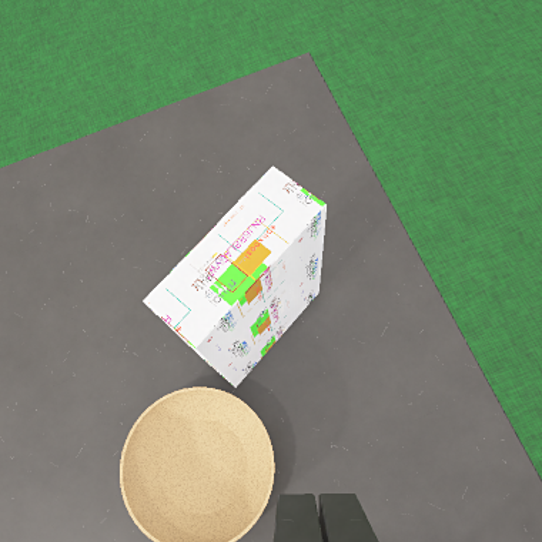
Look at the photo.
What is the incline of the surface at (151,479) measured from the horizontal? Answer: 33°.
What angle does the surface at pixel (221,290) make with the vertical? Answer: 90°.
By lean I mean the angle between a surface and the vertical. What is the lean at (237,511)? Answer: 53°.
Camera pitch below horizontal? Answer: 69°.
